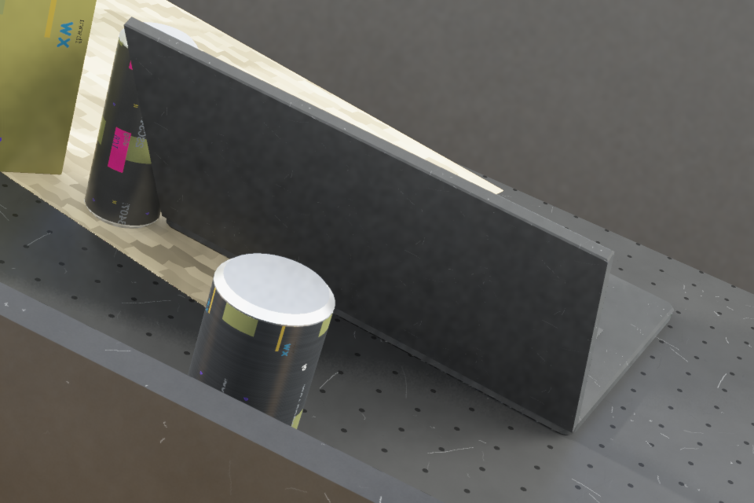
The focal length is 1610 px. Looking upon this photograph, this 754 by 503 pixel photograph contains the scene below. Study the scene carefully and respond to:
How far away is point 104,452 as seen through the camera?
65.7 cm

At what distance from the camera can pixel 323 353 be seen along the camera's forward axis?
1.03 metres

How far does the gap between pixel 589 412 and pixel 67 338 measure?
1.576 feet

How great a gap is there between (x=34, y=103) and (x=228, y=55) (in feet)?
1.07

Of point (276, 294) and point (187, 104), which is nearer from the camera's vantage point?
point (276, 294)

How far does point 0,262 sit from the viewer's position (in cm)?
102.2

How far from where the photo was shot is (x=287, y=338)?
2.728ft

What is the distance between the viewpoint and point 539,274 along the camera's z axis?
903 mm

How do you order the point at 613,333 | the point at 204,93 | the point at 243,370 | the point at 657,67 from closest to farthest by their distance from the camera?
1. the point at 243,370
2. the point at 204,93
3. the point at 613,333
4. the point at 657,67

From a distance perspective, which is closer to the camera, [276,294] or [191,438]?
[191,438]

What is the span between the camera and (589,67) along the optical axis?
63.76 inches

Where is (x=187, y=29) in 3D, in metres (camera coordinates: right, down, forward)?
(-0.168, -0.197, 1.425)

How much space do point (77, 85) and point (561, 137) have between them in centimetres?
68.1

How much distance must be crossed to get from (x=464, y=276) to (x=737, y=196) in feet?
2.40

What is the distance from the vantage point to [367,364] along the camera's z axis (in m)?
1.04

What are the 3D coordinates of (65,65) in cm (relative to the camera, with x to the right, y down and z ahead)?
(-21.2, -12.6, 109.3)

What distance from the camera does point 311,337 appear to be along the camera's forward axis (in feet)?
2.76

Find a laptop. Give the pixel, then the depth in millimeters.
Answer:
(389, 236), 962 millimeters
